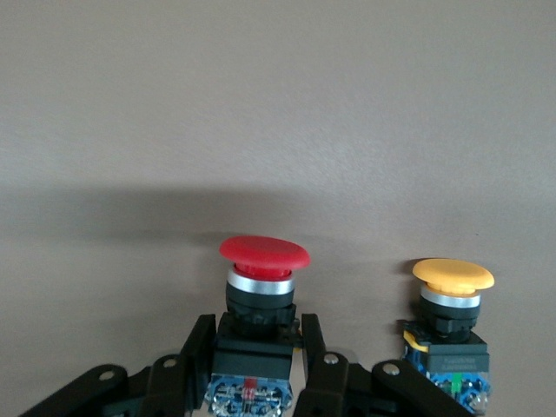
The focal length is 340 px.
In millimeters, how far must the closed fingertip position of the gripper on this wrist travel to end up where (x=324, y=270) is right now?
52

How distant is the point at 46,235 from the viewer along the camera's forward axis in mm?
181

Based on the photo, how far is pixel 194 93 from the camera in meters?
0.181

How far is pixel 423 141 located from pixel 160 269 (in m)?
0.164

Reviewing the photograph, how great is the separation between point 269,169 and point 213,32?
0.262 feet

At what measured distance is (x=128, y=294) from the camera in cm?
18.5

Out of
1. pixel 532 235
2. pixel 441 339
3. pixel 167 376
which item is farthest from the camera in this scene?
pixel 532 235

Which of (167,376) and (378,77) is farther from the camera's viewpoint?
(378,77)

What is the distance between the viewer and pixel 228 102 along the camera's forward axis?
0.183 meters

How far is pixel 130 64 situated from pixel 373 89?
0.435ft

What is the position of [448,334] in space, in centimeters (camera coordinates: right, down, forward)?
(8.6, 6.3, 17.0)

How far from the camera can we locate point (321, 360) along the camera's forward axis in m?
0.116

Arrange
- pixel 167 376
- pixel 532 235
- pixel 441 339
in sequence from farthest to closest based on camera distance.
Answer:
1. pixel 532 235
2. pixel 441 339
3. pixel 167 376

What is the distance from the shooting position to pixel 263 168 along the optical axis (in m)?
0.186

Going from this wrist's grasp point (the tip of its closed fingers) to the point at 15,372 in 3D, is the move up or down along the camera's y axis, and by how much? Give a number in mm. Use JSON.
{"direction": "down", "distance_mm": 30}

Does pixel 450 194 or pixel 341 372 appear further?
pixel 450 194

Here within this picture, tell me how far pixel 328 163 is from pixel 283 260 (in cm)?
7.4

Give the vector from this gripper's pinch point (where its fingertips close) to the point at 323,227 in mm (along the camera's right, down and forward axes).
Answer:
(35, -50, 26)

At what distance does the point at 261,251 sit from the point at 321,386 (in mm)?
56

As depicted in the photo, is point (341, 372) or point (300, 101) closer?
point (341, 372)

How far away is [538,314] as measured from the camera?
0.200 meters

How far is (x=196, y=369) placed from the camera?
0.123 metres

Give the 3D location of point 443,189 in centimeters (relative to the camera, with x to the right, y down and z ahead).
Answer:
(9.4, -1.2, 19.2)

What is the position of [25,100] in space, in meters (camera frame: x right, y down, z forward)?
(-0.135, -0.058, 0.176)

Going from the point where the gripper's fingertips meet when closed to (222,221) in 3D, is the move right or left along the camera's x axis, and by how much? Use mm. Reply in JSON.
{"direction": "left", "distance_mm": 21}

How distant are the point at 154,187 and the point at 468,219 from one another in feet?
0.589

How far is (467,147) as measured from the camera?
192 millimetres
